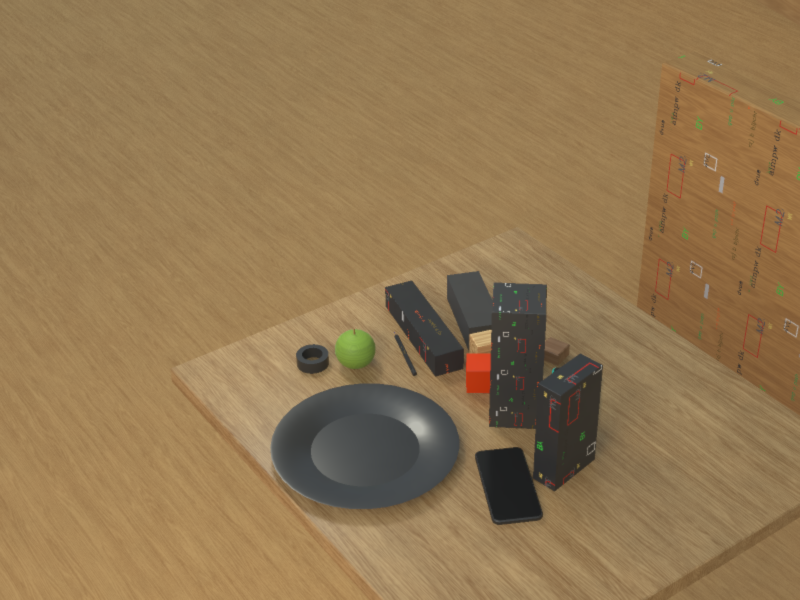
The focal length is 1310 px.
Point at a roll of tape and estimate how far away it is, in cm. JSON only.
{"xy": [312, 364], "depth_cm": 199.4}
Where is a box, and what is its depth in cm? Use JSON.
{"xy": [516, 353], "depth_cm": 181.3}
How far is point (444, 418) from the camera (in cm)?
189.0
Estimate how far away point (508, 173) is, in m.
4.138
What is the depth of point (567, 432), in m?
1.739
